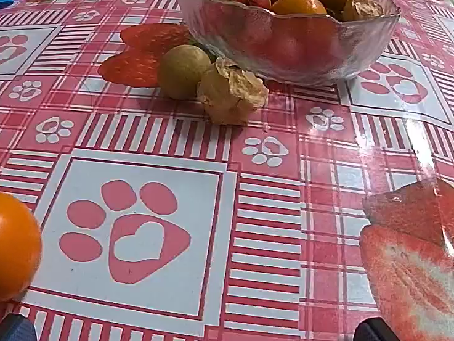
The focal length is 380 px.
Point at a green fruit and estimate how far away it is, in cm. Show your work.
Position in the image: (183, 65)
Opposite edges: (168, 97), (194, 45)
Size in pixels = sqrt((194 - 168)^2 + (97 - 45)^2) = 58 px
Actual size ≈ 2.7 cm
Depth = focal length * actual size / size in pixels = 380 * 2.7 / 58 = 17.7 cm
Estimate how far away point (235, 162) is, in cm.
15.6
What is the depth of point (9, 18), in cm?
25.2
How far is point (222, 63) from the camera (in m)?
0.153
